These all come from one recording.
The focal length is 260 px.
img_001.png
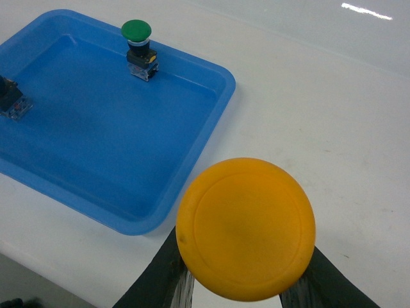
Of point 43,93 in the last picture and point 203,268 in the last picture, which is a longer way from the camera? Point 43,93 in the last picture.
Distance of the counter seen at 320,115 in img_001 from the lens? 38.8 cm.
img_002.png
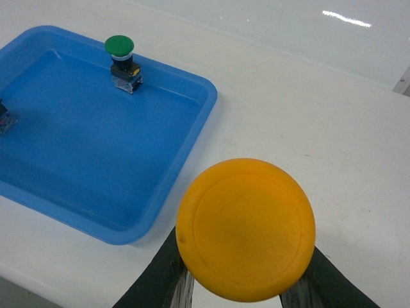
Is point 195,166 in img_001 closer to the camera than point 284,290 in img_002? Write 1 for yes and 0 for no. 0
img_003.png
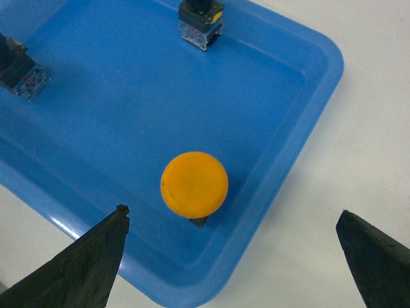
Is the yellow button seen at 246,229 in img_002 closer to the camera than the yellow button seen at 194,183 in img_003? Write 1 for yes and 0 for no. 1
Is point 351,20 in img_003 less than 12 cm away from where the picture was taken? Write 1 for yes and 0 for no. 0
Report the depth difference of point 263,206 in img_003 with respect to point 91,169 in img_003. -4.1 cm.
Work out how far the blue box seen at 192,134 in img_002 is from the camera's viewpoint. 33.3 cm.
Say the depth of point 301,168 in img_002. 36.5 cm.
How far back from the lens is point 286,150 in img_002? 37.6 cm.
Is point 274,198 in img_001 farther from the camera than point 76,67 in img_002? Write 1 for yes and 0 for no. 0
